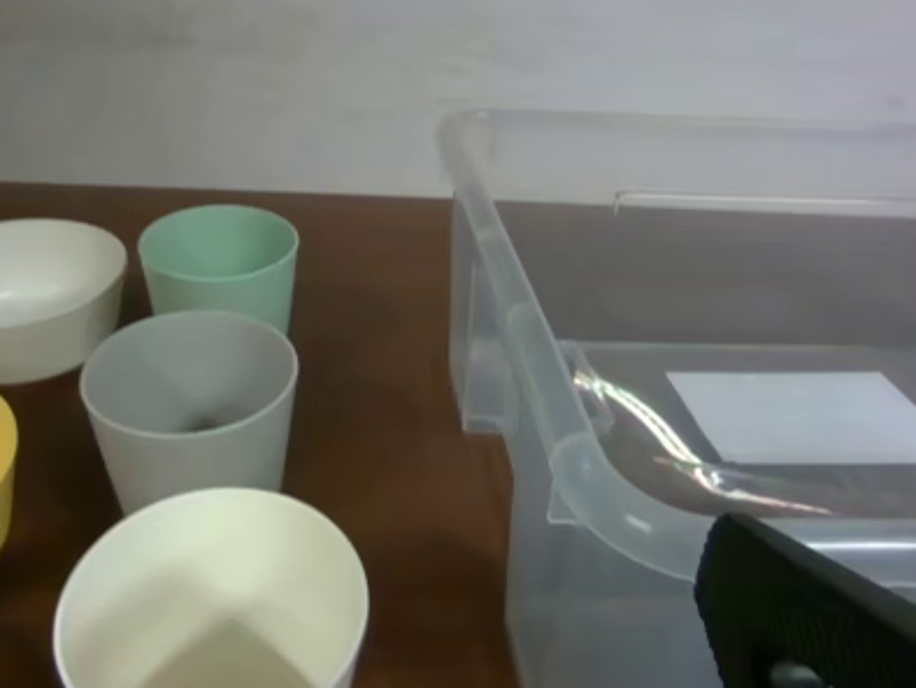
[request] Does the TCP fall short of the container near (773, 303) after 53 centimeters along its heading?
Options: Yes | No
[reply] No
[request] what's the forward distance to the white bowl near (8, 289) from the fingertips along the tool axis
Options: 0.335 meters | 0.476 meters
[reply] 0.335 meters
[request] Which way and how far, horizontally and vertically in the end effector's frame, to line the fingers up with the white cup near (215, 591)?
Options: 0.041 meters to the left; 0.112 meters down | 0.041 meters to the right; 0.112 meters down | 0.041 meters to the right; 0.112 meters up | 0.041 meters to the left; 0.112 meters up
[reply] 0.041 meters to the left; 0.112 meters down
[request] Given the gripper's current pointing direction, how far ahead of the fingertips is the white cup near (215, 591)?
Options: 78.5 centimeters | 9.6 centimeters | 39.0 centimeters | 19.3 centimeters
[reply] 9.6 centimeters
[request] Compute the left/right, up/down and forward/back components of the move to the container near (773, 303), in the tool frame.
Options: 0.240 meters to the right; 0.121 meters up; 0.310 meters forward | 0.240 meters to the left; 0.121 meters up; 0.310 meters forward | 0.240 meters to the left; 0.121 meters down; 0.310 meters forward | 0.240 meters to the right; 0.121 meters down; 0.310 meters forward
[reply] 0.240 meters to the right; 0.121 meters down; 0.310 meters forward
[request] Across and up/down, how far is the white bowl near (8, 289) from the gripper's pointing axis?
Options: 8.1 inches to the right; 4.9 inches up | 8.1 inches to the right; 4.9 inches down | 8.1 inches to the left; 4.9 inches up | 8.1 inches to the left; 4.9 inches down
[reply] 8.1 inches to the left; 4.9 inches down
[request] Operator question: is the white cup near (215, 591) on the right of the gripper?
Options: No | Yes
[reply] No
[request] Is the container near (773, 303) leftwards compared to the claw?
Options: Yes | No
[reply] No
